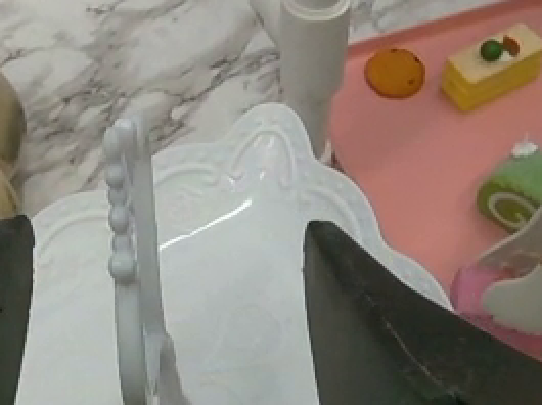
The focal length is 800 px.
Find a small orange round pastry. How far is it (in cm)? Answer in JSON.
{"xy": [393, 70], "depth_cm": 57.0}
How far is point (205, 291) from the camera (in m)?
0.217
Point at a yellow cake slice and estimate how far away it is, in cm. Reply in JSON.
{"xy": [504, 64], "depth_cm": 52.9}
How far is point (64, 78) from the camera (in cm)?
60.6
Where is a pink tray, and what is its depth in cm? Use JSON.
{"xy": [422, 156], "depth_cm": 53.2}
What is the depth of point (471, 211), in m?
0.504
